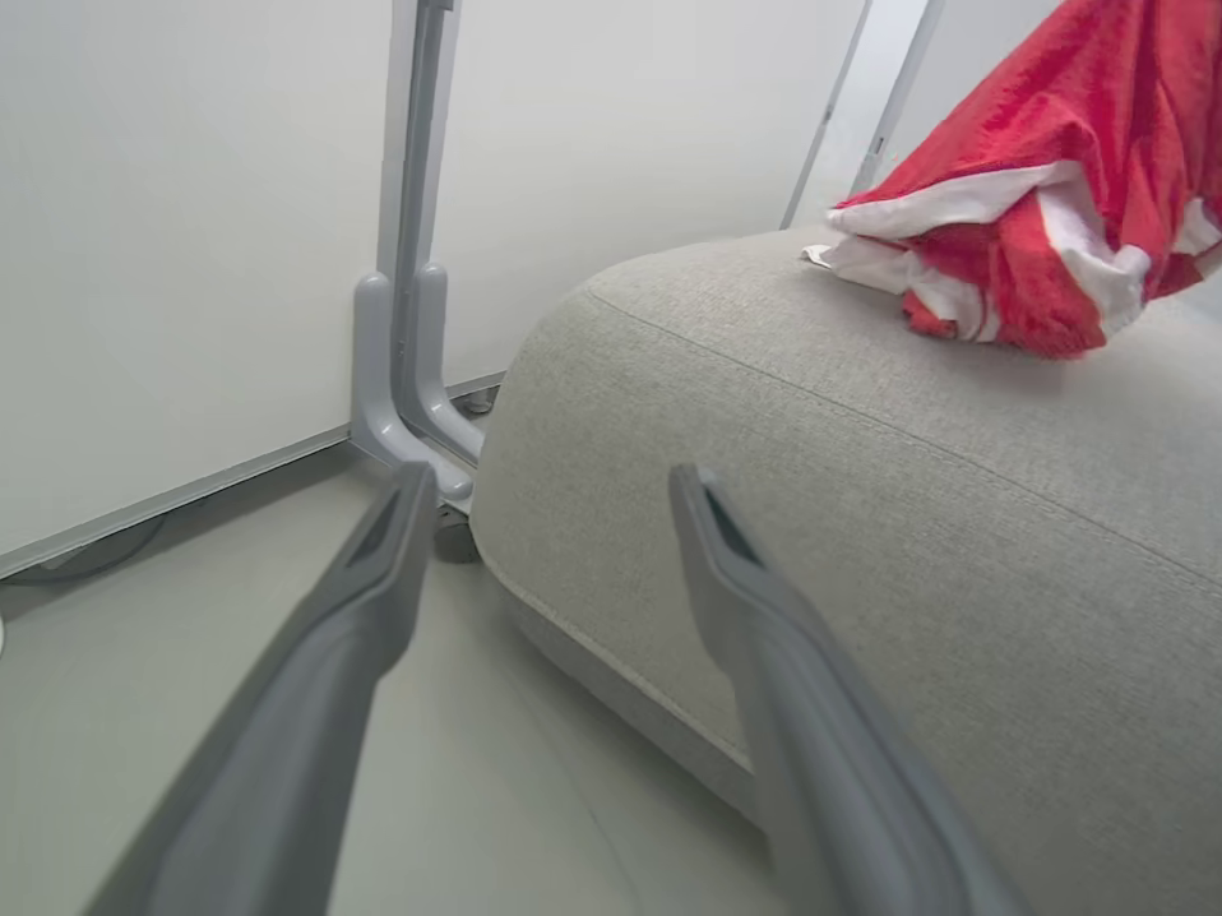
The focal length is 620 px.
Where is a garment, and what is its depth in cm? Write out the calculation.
Location: (1073, 199)
Edge pixels: (992, 71), (1185, 286)
Size in pixels = sqrt((1185 - 992)**2 + (286 - 71)**2) = 289 px
True size ~ 15.4 cm
Distance = focal length * true size / size in pixels = 620 * 15.4 / 289 = 33.0 cm
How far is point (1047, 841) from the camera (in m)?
0.265
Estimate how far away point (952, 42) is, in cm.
110.0
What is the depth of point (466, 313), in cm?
71.7
